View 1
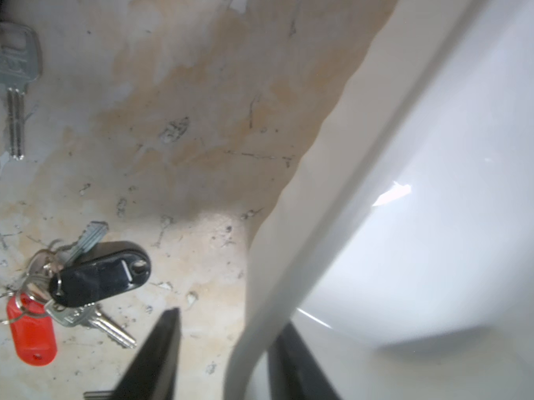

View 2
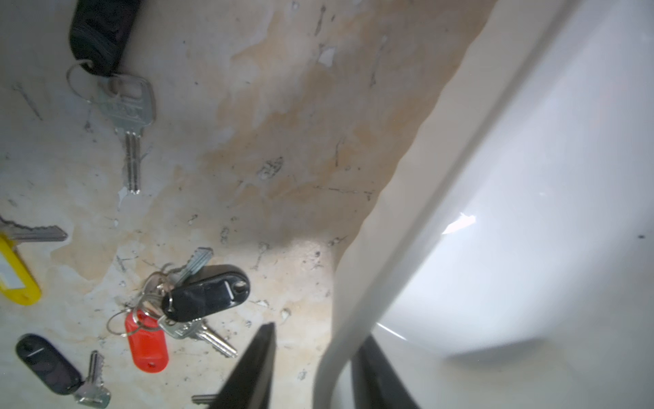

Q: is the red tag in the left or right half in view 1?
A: left
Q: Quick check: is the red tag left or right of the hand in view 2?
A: left
